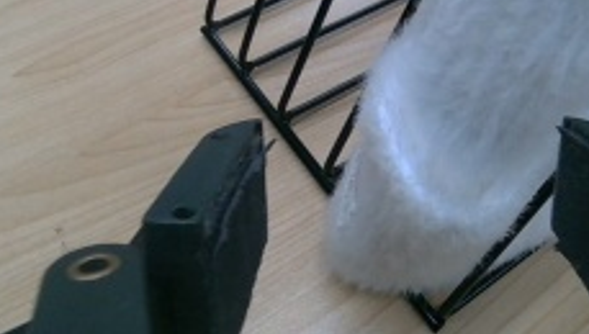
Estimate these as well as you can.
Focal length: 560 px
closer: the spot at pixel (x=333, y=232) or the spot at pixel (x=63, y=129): the spot at pixel (x=333, y=232)
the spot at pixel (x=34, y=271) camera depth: 197 millimetres
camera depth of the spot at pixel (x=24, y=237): 204 millimetres
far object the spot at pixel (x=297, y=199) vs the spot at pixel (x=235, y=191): the spot at pixel (x=297, y=199)
